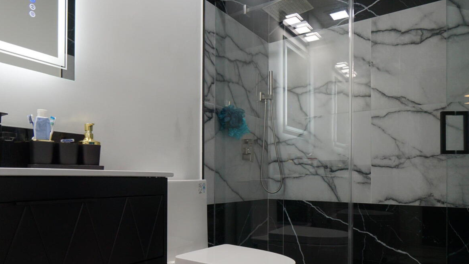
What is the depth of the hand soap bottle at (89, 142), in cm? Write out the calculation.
Edges: (90, 123), (90, 166)
Actual span ≈ 16.0 cm
Span in the image = 166 − 123 = 43 px
Focal length ≈ 330 px
Depth = focal length × actual span / span in the image = 330 × 16.0 / 43 = 122.8 cm
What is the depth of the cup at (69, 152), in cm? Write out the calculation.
Edges: (70, 139), (70, 165)
Actual span ≈ 9.2 cm
Span in the image = 165 − 139 = 26 px
Depth = focal length × actual span / span in the image = 330 × 9.2 / 26 = 116.8 cm
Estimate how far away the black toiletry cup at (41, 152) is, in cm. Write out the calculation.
Edges: (41, 140), (41, 166)
Actual span ≈ 8.9 cm
Span in the image = 166 − 140 = 26 px
Depth = focal length × actual span / span in the image = 330 × 8.9 / 26 = 113.0 cm
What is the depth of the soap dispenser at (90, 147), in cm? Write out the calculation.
Edges: (90, 123), (89, 166)
Actual span ≈ 16.0 cm
Span in the image = √((90 − 89)² + (166 − 123)²) = 43 px
Depth = focal length × actual span / span in the image = 330 × 16.0 / 43 = 122.8 cm
